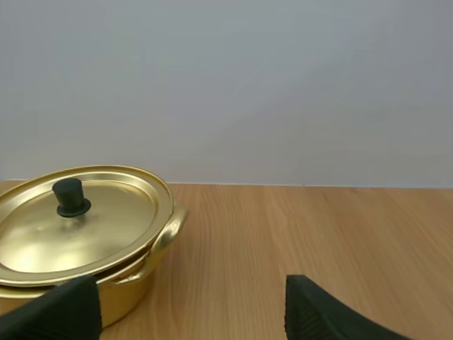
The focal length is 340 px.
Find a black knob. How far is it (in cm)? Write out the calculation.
Location: (72, 197)
Endpoints: (67, 179), (76, 216)
Size in pixels = √((76 − 67)² + (216 − 179)²) = 38 px
Actual size ≈ 3.2 cm
Depth = focal length × actual size / size in pixels = 340 × 3.2 / 38 = 28.6 cm
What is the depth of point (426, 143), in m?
0.473
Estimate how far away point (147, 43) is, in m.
0.395
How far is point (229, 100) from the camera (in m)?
0.436
